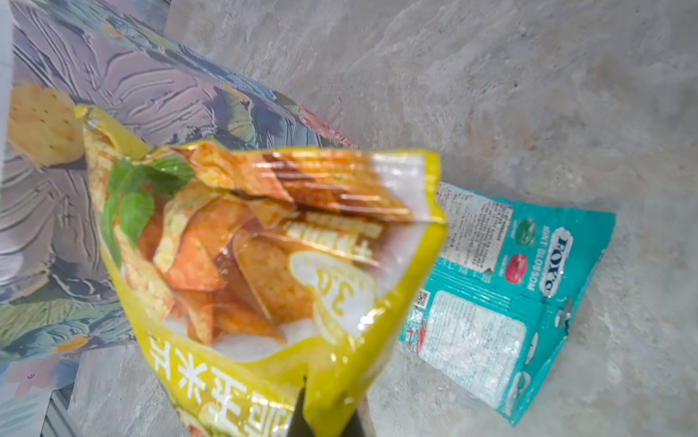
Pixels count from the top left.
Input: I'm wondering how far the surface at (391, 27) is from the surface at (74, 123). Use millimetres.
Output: 300 millimeters
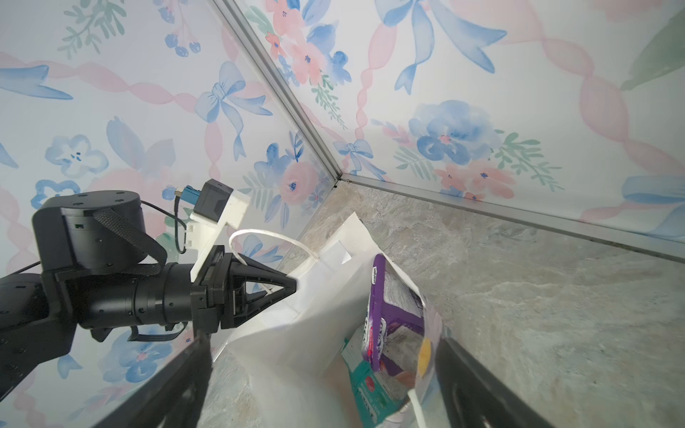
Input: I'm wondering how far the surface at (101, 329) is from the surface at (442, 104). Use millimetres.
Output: 533 millimeters
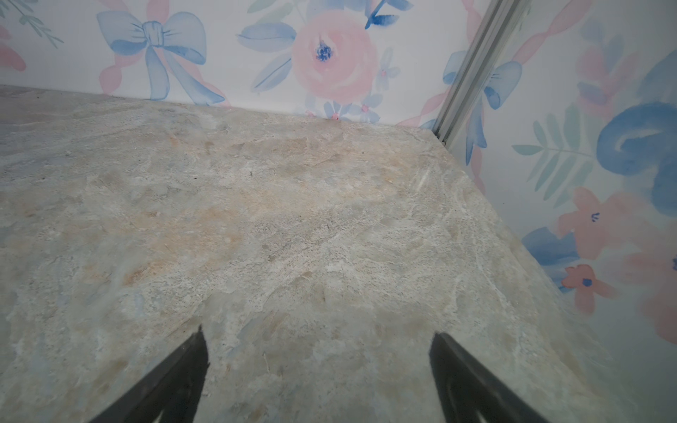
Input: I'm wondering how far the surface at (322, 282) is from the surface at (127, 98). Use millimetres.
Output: 397 millimeters
